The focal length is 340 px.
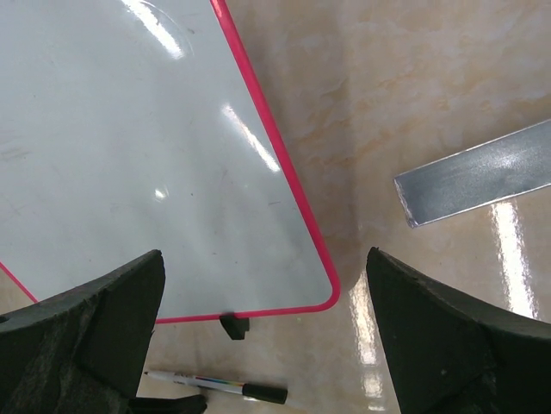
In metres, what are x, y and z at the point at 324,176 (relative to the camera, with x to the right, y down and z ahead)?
(0.043, -0.029, 0.295)

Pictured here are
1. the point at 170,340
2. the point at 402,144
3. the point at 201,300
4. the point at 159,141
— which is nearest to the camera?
the point at 159,141

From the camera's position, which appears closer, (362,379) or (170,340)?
(362,379)

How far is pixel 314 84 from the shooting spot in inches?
11.83

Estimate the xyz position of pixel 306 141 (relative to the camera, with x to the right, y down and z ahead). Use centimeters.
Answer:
(2.7, -6.1, 30.3)

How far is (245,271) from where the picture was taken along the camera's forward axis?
0.862 feet

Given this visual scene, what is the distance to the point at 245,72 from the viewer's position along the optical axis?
0.590 ft

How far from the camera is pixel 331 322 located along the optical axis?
29.1cm

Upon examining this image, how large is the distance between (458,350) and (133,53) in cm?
20.9

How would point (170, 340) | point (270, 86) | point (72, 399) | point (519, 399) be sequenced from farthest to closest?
point (170, 340), point (270, 86), point (72, 399), point (519, 399)

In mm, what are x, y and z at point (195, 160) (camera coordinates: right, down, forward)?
(-52, -32, 220)

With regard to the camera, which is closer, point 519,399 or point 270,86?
point 519,399

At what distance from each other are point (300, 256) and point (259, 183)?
0.062 meters

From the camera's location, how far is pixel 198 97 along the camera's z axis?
196 mm

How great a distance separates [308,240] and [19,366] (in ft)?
0.592

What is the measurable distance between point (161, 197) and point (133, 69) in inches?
3.46

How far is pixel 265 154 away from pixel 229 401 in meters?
0.259

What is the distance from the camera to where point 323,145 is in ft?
0.971

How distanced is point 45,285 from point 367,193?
343 mm

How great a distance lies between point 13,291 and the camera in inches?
18.95

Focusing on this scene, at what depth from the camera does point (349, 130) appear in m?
0.287

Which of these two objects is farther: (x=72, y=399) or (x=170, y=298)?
(x=170, y=298)

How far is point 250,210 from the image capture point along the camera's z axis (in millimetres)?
230
